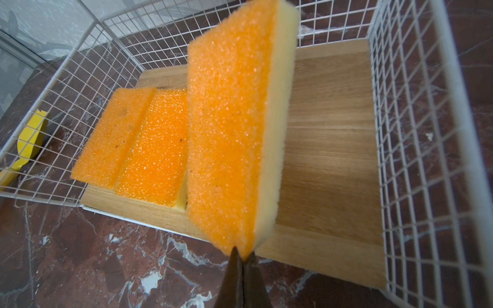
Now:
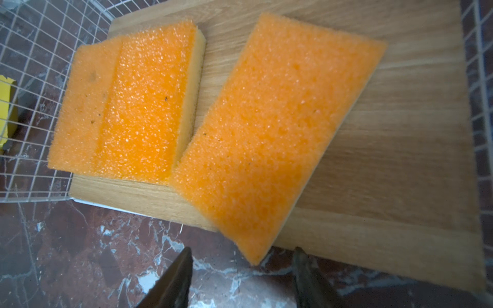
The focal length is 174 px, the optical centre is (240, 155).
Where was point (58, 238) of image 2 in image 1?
[63, 249]
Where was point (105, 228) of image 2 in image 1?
[114, 236]
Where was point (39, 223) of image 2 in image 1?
[45, 237]
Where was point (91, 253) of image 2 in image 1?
[96, 260]
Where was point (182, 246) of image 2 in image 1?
[185, 245]
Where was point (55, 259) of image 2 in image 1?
[57, 270]
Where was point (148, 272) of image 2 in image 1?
[151, 272]
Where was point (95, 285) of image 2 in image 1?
[96, 291]
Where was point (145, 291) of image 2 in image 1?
[147, 291]
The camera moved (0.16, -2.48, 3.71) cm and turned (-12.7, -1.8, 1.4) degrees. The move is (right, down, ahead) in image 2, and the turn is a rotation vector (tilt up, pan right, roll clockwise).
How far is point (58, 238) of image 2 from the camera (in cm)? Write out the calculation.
In image 1: (63, 249)
Lens distortion: small, but non-square pixels can throw off triangulation
Estimated depth ≈ 19.0 cm
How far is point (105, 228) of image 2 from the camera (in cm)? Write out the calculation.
In image 1: (114, 236)
Lens distortion: small, but non-square pixels can throw off triangulation
Estimated depth ≈ 16.8 cm
